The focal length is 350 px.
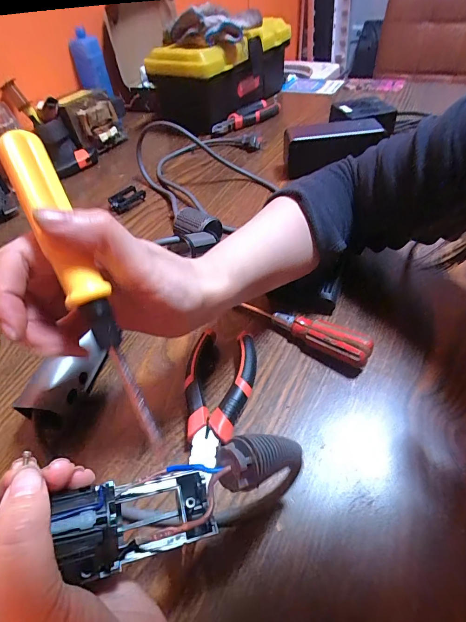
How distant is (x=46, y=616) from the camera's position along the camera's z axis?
0.112 meters

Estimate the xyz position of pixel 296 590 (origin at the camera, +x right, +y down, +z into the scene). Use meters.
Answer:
(0.034, 0.152, 0.189)

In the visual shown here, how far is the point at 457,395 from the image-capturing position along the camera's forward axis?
25.6 centimetres

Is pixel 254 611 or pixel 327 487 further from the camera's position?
pixel 327 487

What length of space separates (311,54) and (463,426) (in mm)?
1430

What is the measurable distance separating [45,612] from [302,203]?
0.270 meters

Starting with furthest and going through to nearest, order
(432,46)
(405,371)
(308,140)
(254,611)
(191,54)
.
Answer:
(432,46) → (191,54) → (308,140) → (405,371) → (254,611)

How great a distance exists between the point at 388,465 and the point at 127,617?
6.74 inches

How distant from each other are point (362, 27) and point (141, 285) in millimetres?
1538

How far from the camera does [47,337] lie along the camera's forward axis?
16.8 centimetres

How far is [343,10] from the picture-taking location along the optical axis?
1153 mm

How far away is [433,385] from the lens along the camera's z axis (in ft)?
0.863

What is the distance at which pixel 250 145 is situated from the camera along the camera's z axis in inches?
22.34

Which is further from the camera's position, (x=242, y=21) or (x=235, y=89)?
(x=235, y=89)

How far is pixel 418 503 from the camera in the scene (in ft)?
0.698

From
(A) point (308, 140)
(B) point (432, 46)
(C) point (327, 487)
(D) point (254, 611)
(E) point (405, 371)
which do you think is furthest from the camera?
(B) point (432, 46)

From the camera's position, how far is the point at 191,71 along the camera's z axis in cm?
53.6

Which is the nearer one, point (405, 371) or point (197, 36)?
point (405, 371)

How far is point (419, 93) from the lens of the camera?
2.288ft

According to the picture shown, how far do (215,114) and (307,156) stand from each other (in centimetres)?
28.1

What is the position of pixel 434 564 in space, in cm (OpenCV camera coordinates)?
(11.1, 14.0, 19.3)

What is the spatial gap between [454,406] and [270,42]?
0.646 metres

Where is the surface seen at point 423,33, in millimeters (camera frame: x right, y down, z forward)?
(547, -796, 1004)
